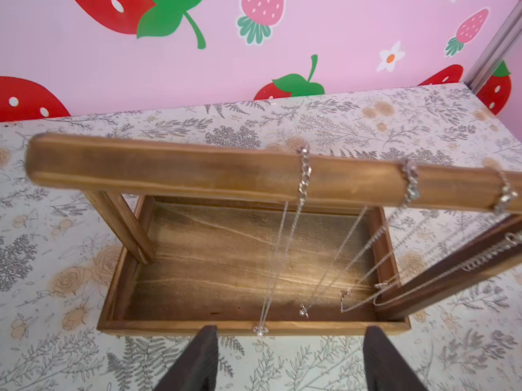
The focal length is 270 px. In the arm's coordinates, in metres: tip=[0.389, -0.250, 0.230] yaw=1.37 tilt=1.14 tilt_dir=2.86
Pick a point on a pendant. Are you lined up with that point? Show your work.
Pendant: pixel (259, 331)
Spot straight below the gripper: (263, 381)
Error right in the picture ~ -0.007 m
Error up in the picture ~ 0.039 m
Picture right, in the arm's axes = (cos(yaw), sin(yaw)) = (cos(1.37), sin(1.37)) = (0.199, 0.980)
Picture up, in the arm's axes = (-sin(yaw), cos(yaw)) = (-0.980, 0.199)
Move = error right * picture right + error up * picture up = -0.007 * (0.199, 0.980) + 0.039 * (-0.980, 0.199) = (-0.040, 0.001) m
Goal = tip + move = (0.389, -0.250) + (-0.040, 0.001) = (0.349, -0.249) m
Distance to move = sqrt((-0.040)**2 + 0.001**2) = 0.040 m
Lined up (within 0.02 m)? 0.040 >= 0.02, so no
